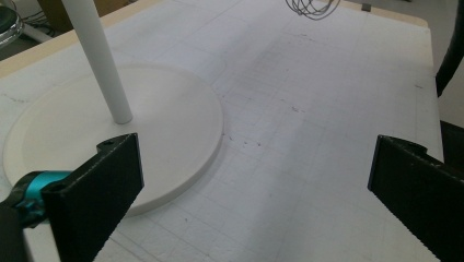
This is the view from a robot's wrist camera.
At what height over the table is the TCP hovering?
10.7 centimeters
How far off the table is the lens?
19.6 centimeters
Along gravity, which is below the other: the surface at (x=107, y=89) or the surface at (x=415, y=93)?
The surface at (x=415, y=93)
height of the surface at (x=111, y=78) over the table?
6.4 centimeters
